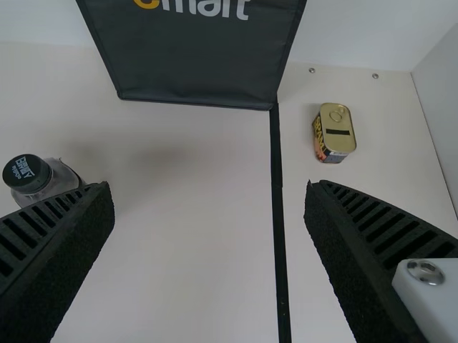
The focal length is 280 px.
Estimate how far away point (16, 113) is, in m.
0.497
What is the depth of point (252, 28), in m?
0.387
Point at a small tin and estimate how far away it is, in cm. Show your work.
Position in the image: (333, 125)
Endpoints: (331, 103), (337, 163)
Apparent span = sqrt((337 - 331)^2 + (163 - 103)^2) = 60 px
Real span ≈ 10.7 cm
Distance = focal length * real span / apparent span = 280 * 10.7 / 60 = 49.9 cm
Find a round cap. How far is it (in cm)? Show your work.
Position in the image: (26, 173)
Endpoints: (12, 159), (41, 188)
Apparent span = sqrt((41 - 12)^2 + (188 - 159)^2) = 41 px
Real span ≈ 4.2 cm
Distance = focal length * real span / apparent span = 280 * 4.2 / 41 = 28.7 cm
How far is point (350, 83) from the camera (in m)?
0.585
